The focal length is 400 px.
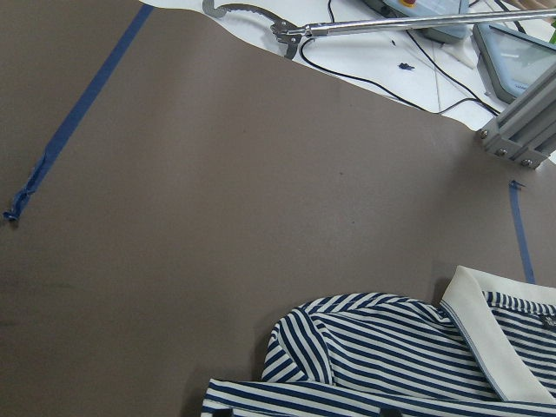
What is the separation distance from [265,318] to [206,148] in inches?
5.53

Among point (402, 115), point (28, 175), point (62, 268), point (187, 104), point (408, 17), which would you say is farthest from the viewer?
point (408, 17)

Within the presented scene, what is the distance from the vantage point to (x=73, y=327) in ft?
0.735

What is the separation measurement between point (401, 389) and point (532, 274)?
19.4 cm

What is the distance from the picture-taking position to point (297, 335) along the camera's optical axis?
0.833 feet

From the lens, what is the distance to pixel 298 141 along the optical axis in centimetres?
35.5

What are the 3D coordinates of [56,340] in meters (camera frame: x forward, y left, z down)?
(0.218, 0.120, 0.070)

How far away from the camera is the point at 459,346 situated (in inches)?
11.53

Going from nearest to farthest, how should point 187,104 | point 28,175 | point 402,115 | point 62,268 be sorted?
point 62,268 → point 28,175 → point 187,104 → point 402,115

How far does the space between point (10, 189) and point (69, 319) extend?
0.309 ft

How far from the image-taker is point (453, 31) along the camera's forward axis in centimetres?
73.4

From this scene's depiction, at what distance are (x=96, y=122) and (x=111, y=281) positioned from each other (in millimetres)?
127

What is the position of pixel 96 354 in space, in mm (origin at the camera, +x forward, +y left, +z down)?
(221, 99, 79)

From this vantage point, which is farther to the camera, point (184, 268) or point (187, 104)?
point (187, 104)

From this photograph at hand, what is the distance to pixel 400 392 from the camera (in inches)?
10.08

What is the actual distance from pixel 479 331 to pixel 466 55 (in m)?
0.624

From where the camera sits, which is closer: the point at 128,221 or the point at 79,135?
the point at 128,221

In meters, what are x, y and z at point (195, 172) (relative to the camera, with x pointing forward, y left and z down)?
(0.304, 0.062, -0.029)

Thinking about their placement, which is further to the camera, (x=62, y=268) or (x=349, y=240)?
(x=349, y=240)

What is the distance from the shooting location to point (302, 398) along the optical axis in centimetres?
22.3

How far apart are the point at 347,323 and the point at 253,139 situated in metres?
0.166

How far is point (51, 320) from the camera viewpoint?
0.730 ft

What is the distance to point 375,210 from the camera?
0.342 meters
